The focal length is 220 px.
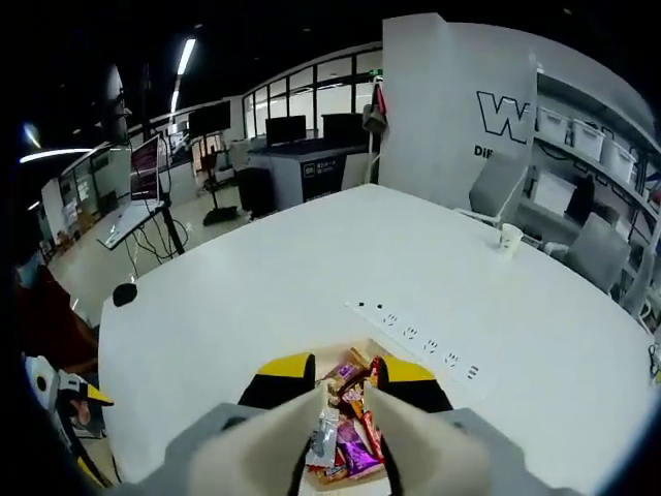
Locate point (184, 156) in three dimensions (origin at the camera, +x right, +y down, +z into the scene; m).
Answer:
(-3.035, -1.968, 3.019)

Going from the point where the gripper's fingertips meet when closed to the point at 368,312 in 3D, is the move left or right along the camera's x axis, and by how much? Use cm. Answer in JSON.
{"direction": "right", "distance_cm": 3.4}

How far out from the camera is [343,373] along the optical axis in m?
0.247

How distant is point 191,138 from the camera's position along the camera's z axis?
5.561 ft

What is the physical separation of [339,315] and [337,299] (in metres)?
0.040

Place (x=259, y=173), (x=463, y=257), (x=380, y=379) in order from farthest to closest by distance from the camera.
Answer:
1. (x=259, y=173)
2. (x=463, y=257)
3. (x=380, y=379)

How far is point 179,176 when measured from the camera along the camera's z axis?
297.4 centimetres

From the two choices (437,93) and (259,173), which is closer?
(437,93)

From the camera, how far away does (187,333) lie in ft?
1.026

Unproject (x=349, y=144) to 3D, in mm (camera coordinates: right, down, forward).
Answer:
(84, -1362, 2331)

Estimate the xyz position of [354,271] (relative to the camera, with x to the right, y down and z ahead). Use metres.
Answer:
(0.026, 0.026, 0.467)

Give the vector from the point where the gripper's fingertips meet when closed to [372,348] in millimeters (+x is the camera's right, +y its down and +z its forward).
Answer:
(30, 70, 157)

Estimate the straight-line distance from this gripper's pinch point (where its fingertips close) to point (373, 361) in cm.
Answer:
17.4

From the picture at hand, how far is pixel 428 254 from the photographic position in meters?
0.518

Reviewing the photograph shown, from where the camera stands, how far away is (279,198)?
7.789 ft

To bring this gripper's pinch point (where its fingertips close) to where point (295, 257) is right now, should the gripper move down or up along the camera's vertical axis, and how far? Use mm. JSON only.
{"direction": "up", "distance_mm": 58}

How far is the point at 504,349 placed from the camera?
284mm

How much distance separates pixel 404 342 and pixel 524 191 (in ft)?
6.062

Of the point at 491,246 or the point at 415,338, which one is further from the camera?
the point at 491,246

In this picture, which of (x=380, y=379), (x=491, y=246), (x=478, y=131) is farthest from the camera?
(x=478, y=131)

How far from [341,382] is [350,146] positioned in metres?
2.424

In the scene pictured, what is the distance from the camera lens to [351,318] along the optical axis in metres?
0.363

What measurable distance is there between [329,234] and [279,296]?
25.5cm

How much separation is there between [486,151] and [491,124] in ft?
1.024

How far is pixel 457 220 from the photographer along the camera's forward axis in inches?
27.25

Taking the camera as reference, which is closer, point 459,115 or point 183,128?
point 459,115

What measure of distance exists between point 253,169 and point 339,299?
244.1cm
